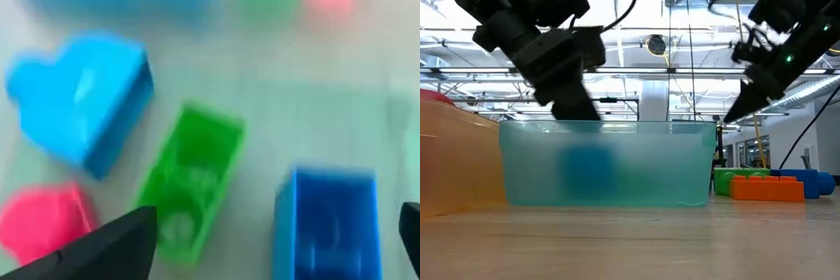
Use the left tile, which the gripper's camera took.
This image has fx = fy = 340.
[request] In the direction the gripper is pointing, how far off is the pink-red brick seen at (42, 221)?
[reply] around 1.8 centimeters
[request] Vertically, in the gripper's view, how far is the pink-red brick seen at (42, 221) from the jaws' center line?
[reply] down by 1.3 centimeters
[request] How much do the fingers need to go left or right to get in line with the green brick seen at (189, 182)?
[reply] left by 3.3 centimeters
